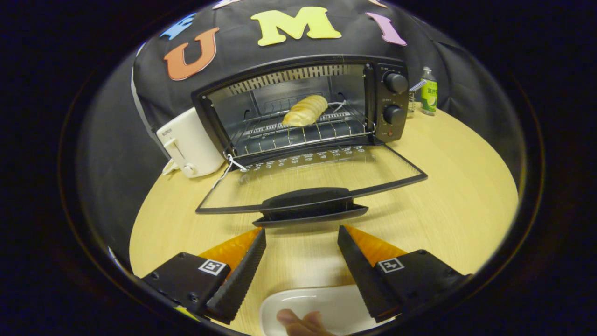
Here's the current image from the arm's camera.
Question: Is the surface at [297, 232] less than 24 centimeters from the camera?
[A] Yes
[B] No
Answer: A

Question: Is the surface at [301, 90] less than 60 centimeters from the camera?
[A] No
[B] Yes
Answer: B

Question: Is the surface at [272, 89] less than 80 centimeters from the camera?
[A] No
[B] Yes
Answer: B

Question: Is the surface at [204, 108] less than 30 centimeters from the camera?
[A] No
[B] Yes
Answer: B

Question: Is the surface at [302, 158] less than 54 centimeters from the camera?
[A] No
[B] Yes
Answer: B

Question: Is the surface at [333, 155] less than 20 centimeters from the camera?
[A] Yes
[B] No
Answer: B

